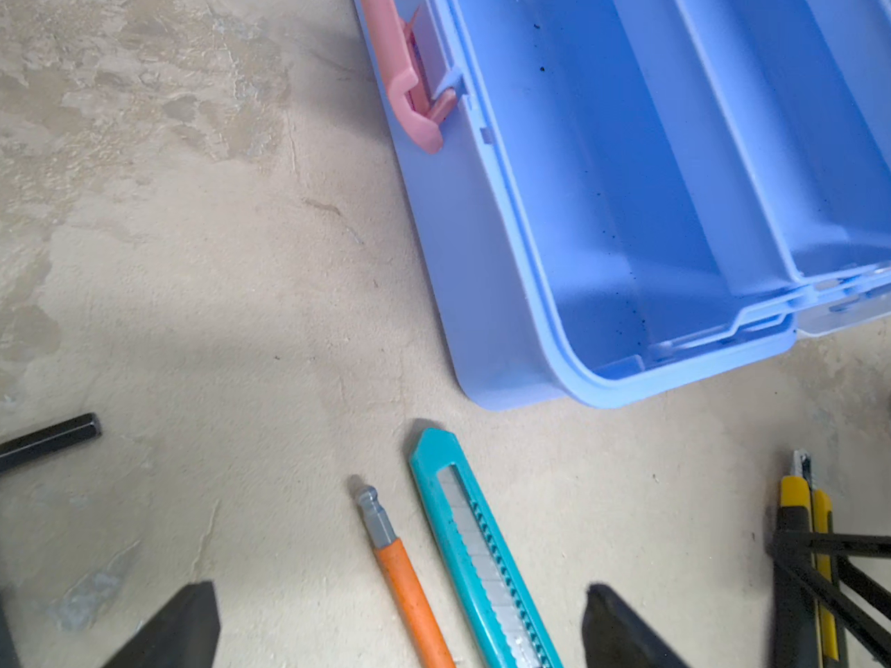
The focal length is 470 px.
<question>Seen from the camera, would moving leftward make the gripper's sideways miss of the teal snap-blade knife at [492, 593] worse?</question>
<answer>Yes.</answer>
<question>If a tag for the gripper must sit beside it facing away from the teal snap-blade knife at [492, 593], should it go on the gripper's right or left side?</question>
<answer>Left.</answer>
